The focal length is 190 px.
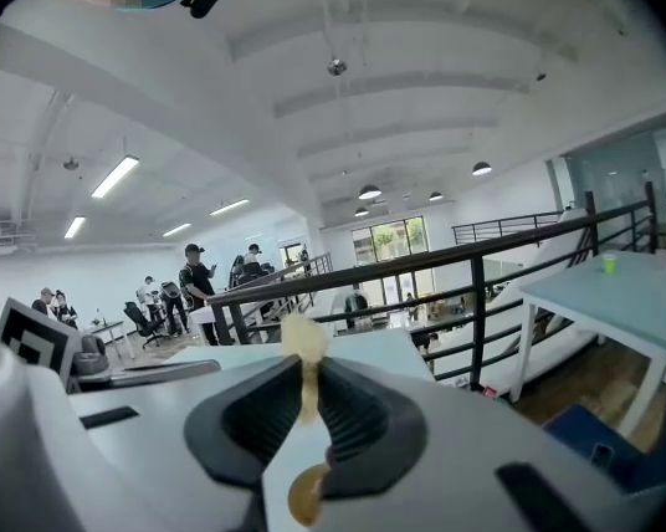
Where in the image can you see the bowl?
[305, 495]

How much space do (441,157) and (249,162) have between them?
232.92 inches

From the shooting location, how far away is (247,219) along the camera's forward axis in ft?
15.801

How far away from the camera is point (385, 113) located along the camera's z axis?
3109mm

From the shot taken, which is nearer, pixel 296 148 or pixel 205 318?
pixel 205 318

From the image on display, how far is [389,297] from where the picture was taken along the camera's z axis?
7.099 metres

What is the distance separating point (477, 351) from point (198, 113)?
235.1 centimetres

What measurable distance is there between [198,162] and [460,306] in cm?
829.5

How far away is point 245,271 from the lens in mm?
2703

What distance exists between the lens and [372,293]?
7.158 meters

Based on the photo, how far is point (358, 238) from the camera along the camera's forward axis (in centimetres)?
635.7

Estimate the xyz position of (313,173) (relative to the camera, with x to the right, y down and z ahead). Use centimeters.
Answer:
(-49.6, -255.8, 485.2)

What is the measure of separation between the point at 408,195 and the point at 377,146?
241.3 cm

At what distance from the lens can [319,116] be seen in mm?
2880

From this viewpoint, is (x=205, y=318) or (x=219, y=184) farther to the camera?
(x=219, y=184)

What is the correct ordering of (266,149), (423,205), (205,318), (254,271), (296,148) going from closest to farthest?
1. (205,318)
2. (266,149)
3. (254,271)
4. (296,148)
5. (423,205)

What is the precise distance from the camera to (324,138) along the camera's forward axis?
356.7 centimetres

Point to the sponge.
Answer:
(305, 338)

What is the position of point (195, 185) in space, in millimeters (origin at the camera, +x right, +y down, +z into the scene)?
(-3097, -1865, 3448)
